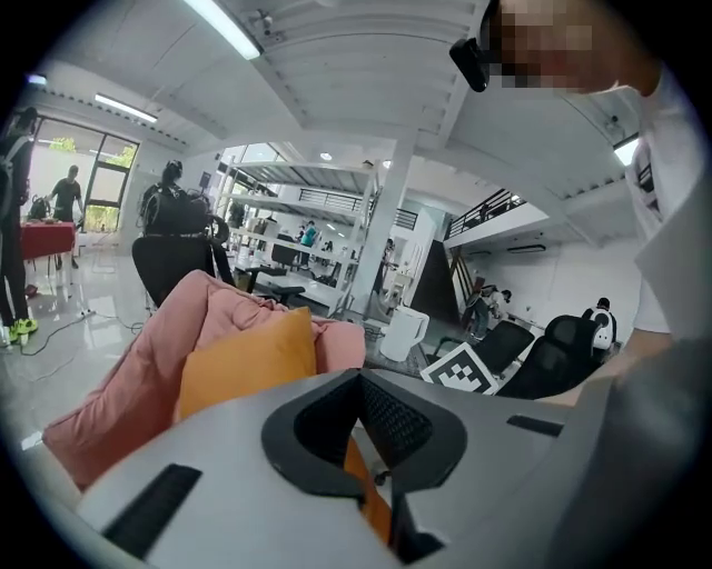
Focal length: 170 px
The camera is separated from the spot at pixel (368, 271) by 197.3 centimetres.
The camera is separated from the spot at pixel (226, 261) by 77.2 centimetres.
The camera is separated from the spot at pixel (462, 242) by 497.7 centimetres.
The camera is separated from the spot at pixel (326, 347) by 42.8 centimetres.
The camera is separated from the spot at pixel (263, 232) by 174.0 centimetres.
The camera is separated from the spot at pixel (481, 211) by 438.1 centimetres.
